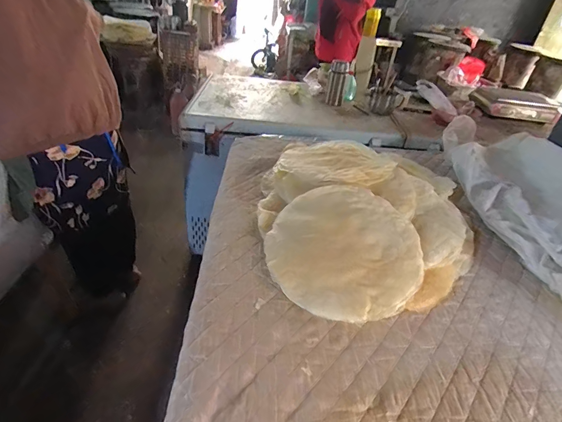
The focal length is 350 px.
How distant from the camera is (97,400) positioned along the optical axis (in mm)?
1237

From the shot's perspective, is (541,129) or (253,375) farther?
(541,129)

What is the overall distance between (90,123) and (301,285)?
2.720 ft

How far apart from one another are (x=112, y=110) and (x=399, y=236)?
0.981m

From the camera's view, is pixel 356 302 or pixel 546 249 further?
pixel 546 249

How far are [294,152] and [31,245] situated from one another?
0.948 metres

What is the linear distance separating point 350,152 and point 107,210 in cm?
92.9

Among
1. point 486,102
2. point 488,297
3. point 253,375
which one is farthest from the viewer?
point 486,102

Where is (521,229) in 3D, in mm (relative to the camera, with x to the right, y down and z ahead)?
(634, 49, 920)

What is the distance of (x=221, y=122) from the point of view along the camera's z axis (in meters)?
1.399

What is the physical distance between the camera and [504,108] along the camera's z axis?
1665mm

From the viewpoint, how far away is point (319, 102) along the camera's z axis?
1.674 meters

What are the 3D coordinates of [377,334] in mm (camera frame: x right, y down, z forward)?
(193, 247, 696)

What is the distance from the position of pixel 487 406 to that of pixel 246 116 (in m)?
1.265

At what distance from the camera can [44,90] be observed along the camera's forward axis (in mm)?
956

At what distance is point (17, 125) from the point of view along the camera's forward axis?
98.4 centimetres

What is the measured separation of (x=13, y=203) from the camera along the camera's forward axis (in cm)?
107.3

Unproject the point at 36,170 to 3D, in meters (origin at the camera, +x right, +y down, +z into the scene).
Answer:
(-0.749, -0.124, 1.070)

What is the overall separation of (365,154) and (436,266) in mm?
454

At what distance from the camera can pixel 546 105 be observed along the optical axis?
172.9 centimetres

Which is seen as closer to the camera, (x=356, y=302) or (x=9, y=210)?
(x=356, y=302)

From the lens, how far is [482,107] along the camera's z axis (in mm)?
1715

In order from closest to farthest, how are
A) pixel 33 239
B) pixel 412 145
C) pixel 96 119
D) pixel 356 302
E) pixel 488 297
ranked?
pixel 356 302 → pixel 488 297 → pixel 96 119 → pixel 33 239 → pixel 412 145
